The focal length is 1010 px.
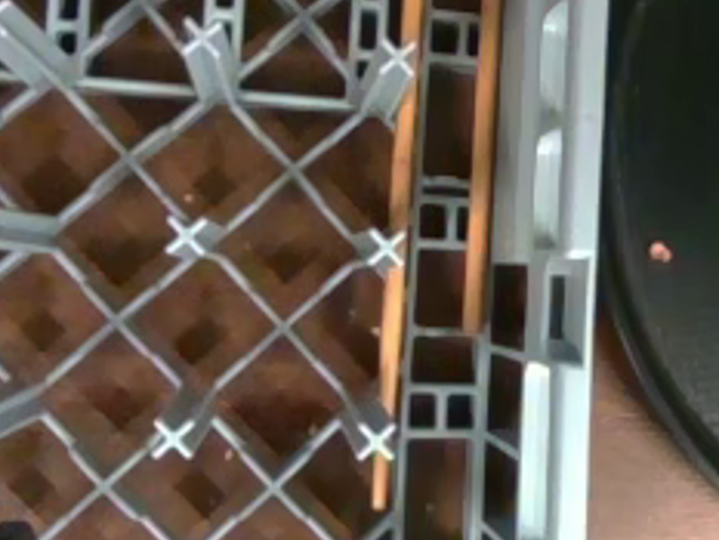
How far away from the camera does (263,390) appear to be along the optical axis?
368 mm

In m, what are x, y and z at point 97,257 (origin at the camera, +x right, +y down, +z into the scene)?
(-0.088, -0.005, 0.370)

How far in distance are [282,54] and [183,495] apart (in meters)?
0.16

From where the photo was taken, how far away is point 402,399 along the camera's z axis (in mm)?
358

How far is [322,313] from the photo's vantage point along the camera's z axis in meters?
0.37

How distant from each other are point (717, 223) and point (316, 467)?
0.587 ft

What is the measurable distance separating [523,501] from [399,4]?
0.594 feet

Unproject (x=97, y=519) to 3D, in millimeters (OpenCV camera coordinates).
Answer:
(-86, 84, 366)

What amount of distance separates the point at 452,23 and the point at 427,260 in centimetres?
8.7

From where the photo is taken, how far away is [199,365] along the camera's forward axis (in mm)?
369

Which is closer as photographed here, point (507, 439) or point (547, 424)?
point (547, 424)

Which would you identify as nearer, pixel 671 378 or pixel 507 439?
pixel 507 439

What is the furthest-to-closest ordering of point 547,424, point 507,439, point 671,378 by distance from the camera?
point 671,378 → point 507,439 → point 547,424

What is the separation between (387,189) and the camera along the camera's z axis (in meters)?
0.38

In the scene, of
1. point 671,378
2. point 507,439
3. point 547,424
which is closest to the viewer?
point 547,424

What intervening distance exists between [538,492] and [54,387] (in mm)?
171

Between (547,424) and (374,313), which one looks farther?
(374,313)

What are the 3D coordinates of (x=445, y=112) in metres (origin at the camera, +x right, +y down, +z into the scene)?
(0.032, -0.058, 0.367)

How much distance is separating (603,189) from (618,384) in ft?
0.25

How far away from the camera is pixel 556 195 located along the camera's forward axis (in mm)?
297

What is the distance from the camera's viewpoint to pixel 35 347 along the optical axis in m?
0.36

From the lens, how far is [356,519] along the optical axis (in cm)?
36.8

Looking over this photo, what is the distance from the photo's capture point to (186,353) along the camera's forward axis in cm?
36.9
